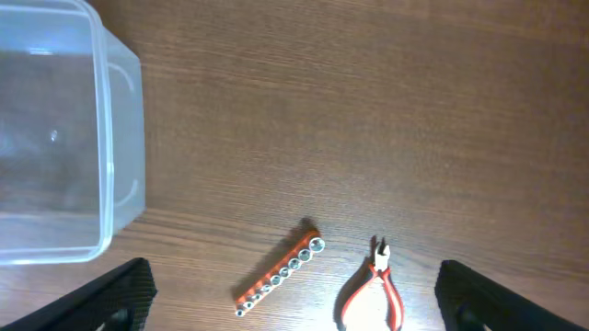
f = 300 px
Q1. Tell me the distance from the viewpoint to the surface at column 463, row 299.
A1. Maybe 8.0 cm.

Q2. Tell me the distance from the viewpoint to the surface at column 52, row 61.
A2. Maybe 29.2 cm.

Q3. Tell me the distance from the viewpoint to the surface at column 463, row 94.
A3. Maybe 33.2 cm.

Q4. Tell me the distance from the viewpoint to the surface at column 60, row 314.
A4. Maybe 6.0 cm.

